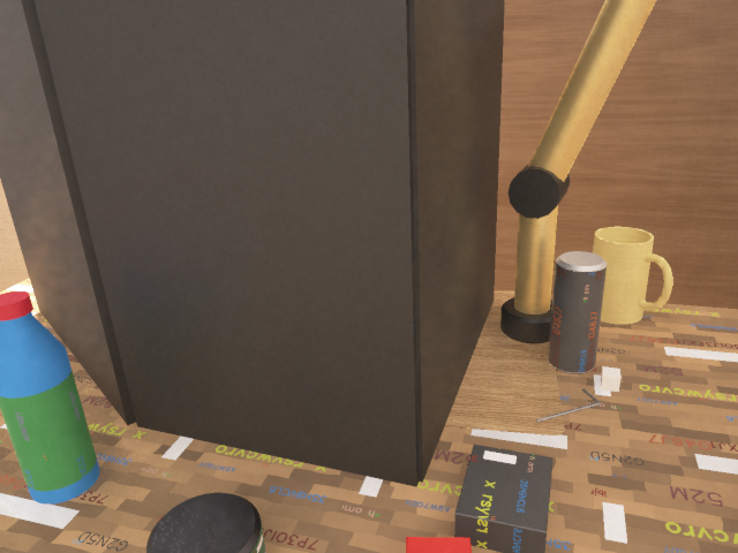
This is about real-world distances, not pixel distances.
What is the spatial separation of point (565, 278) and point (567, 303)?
0.029m

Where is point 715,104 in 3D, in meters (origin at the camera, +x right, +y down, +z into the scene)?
(0.586, -0.292, 1.012)

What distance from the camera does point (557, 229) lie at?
117.3 centimetres

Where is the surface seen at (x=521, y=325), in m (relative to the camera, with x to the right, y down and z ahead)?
(0.191, 0.061, 0.746)

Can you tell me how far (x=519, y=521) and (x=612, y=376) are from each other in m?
0.258

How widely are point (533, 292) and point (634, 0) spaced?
333 millimetres

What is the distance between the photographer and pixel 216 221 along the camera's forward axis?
1.628ft

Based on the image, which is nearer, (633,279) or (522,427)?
(522,427)

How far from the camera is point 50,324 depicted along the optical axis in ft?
2.835

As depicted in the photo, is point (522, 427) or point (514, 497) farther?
point (522, 427)

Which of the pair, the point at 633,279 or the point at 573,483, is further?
the point at 633,279

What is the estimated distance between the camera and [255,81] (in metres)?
0.436

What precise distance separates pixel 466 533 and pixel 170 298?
325mm

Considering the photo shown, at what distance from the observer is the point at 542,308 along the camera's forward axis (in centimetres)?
75.0

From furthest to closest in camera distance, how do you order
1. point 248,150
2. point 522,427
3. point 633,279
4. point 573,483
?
1. point 633,279
2. point 522,427
3. point 573,483
4. point 248,150

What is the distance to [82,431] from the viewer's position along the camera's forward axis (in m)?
0.539

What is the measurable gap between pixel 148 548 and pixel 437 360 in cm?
28.0

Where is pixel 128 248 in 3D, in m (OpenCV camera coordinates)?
(-0.217, -0.026, 0.541)

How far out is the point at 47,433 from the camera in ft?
1.673

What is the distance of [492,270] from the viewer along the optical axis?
83.7cm

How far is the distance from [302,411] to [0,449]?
32.7 cm

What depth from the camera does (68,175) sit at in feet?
1.738

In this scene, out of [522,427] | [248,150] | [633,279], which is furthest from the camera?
[633,279]
